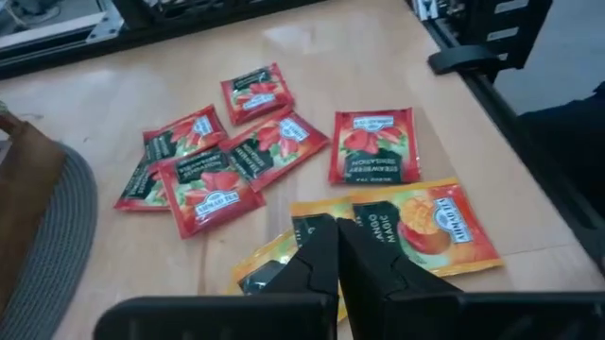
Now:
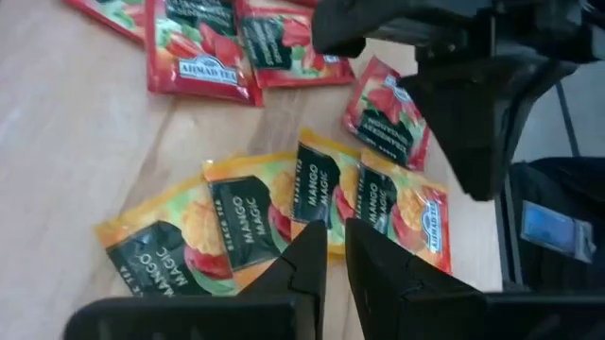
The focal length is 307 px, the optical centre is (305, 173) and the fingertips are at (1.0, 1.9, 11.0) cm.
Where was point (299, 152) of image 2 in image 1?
[294, 224]
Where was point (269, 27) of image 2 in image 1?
[248, 145]
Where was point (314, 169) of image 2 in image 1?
[312, 230]
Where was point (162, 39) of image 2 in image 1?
[180, 200]
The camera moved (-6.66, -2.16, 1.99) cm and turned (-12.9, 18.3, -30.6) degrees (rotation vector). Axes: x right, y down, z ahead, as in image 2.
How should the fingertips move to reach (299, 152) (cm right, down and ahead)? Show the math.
Same point in image 1: (294, 224)
Lens distortion: small
With the camera's turn undone = (294, 224) rotated by (12.9, -18.3, 30.6) degrees = (188, 118)
Disparity in x = 188 - 299 = -111 px
Pixels from centre = 188 - 305 = -117 px
Depth = (focal length * move right - pixels from centre * move ahead) / disparity = (307 * (-6.66) - (-117) * 1.99) / (-111) = (-2044.62 - (-232.83)) / (-111) = -1811.79 / (-111) = 16.3 cm
Right of the camera = (x - centre x) * depth / focal length = (299 - 305) * 16.3 / 307 = -0.3 cm
Down from the camera = (y - centre y) * depth / focal length = (152 - 173) * 16.3 / 307 = -1.1 cm
From the fingertips = (right, down, depth) - fingertips = (-0.3, -1.1, 16.3) - (1.0, 1.9, 11.0) = (-1.3, -3.0, 5.3) cm
Is that point where the fingertips would close? no
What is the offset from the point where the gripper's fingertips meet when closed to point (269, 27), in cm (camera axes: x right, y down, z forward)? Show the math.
Same point in image 1: (248, 145)
Lens distortion: small
With the camera's turn undone = (248, 145) rotated by (12.9, -18.3, 30.6) degrees = (182, 9)
Disparity in x = 182 - 269 = -87 px
Pixels from centre = 182 - 305 = -123 px
Depth = (focal length * move right - pixels from centre * move ahead) / disparity = (307 * (-6.66) - (-123) * 1.99) / (-87) = (-2044.62 - (-244.77)) / (-87) = -1799.85 / (-87) = 20.7 cm
Right of the camera = (x - centre x) * depth / focal length = (269 - 305) * 20.7 / 307 = -2.4 cm
Down from the camera = (y - centre y) * depth / focal length = (27 - 173) * 20.7 / 307 = -9.8 cm
From the fingertips = (right, down, depth) - fingertips = (-2.4, -9.8, 20.7) - (1.0, 1.9, 11.0) = (-3.4, -11.7, 9.7) cm
Is that point where the fingertips would close? no
